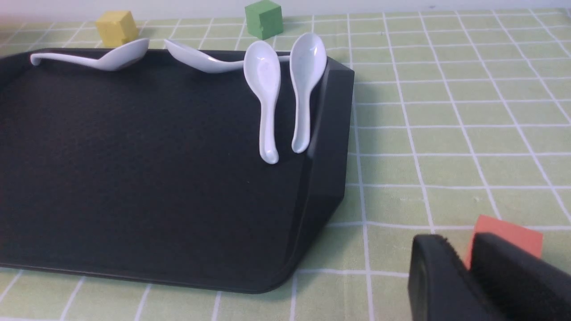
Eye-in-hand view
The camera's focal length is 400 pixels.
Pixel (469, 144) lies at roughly 34 centimetres from the camera.
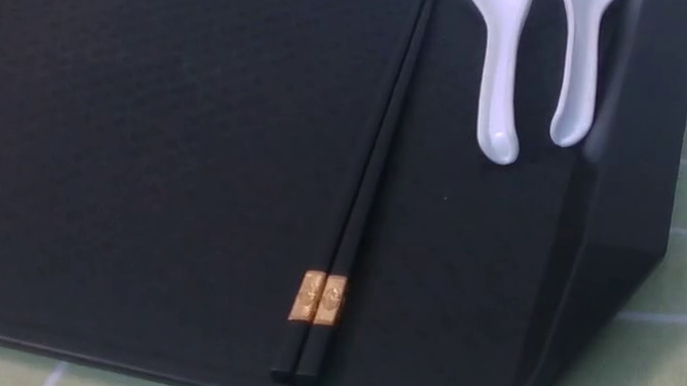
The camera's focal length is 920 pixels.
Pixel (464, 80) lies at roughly 37 centimetres from the camera.
